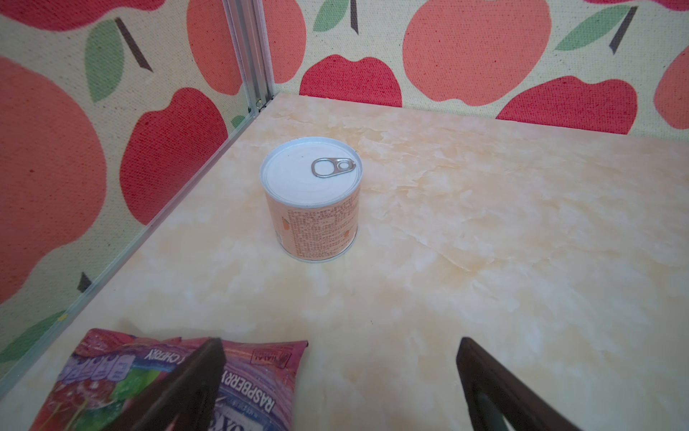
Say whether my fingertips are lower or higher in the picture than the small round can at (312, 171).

Lower.

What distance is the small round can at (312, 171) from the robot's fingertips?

0.114 meters.

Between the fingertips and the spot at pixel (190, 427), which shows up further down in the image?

The spot at pixel (190, 427).

